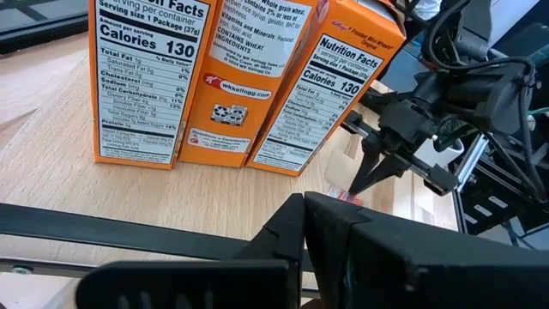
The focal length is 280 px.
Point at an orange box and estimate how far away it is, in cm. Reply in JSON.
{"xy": [149, 33], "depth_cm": 11.0}
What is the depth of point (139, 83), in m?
0.126
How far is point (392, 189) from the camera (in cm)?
51.7
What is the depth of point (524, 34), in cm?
260.3
